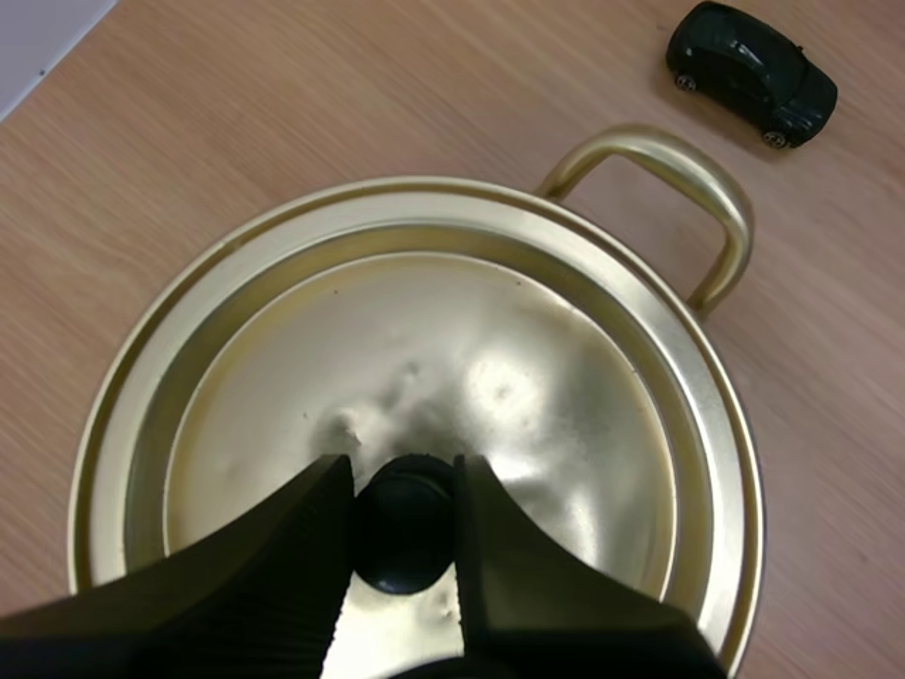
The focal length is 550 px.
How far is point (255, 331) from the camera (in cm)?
14.2
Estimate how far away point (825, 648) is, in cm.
20.2
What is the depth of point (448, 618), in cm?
13.5
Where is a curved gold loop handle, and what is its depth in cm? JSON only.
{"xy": [670, 159], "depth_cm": 12.7}
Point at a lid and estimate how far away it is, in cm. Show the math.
Pixel: (382, 318)
Endpoints: (134, 330), (739, 405)
Size in the image = sqrt((739 - 134)^2 + (405 - 330)^2) = 610 px
Real size: about 15.2 cm
Depth = focal length * real size / size in the image = 550 * 15.2 / 610 = 13.7 cm
